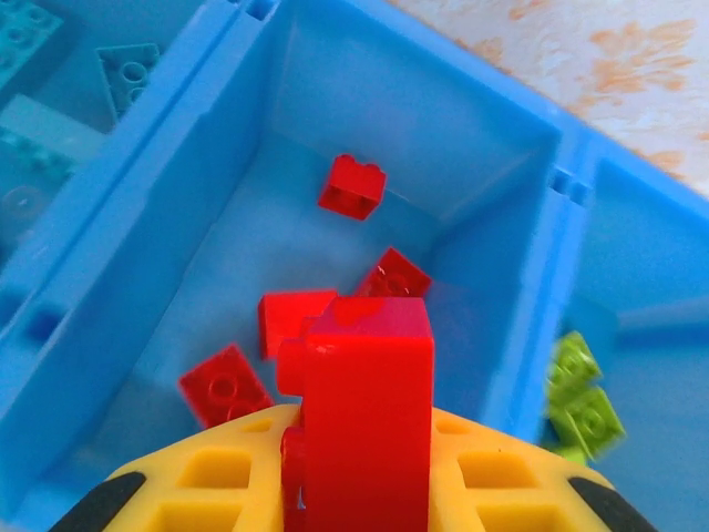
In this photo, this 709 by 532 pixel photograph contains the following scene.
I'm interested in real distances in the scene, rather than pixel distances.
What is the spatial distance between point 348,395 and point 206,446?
0.028 metres

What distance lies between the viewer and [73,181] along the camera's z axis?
0.131 meters

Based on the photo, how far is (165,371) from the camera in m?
0.224

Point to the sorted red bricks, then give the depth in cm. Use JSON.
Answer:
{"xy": [352, 184], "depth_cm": 24.7}

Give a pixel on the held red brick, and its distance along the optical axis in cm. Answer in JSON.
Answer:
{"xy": [371, 400], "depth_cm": 6.2}

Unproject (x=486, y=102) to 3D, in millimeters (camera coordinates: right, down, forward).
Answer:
(62, -74, 196)

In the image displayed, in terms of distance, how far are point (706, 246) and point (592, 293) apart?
85 mm

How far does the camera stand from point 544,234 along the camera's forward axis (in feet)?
0.581

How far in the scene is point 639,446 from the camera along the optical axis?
0.257 metres

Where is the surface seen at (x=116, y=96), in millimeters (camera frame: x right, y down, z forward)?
(-127, -93, 235)

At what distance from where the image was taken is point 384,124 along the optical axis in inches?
9.19

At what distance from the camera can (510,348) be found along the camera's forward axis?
0.159 metres

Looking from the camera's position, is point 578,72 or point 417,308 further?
point 578,72

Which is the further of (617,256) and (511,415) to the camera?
(617,256)

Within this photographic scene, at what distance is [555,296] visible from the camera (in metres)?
0.171

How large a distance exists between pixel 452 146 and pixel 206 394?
0.574ft

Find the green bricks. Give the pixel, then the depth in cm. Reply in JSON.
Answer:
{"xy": [582, 402], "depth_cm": 26.8}

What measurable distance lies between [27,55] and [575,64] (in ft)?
1.007

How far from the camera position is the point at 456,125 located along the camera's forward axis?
214 mm

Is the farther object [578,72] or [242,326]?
[578,72]
